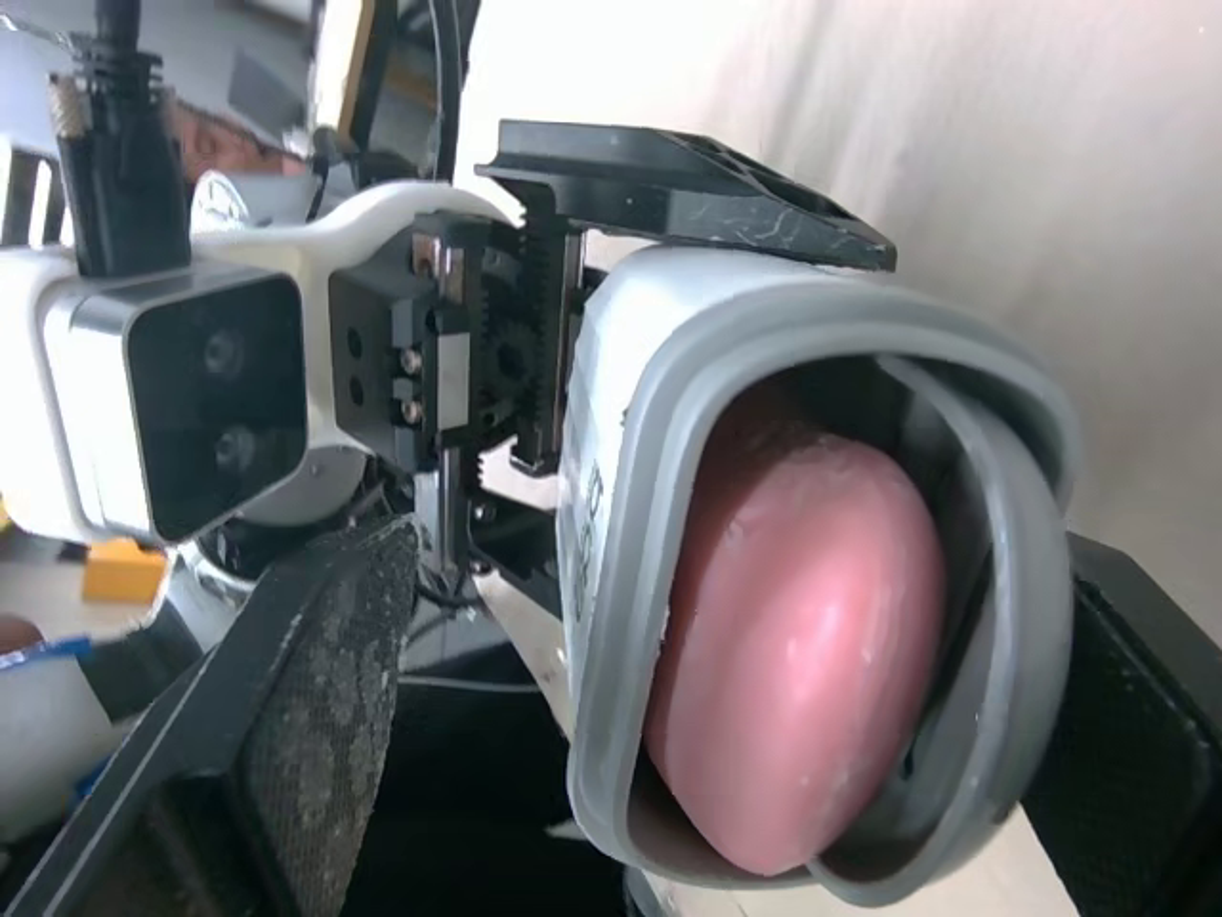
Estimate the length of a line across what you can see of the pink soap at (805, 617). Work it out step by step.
True span ≈ 4.0 cm
Endpoints: (754, 871), (843, 435)
Apparent span = √((843 − 754)² + (871 − 435)²) = 445 px
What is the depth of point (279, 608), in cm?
6.8
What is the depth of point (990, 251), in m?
0.165
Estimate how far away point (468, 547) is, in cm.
15.8
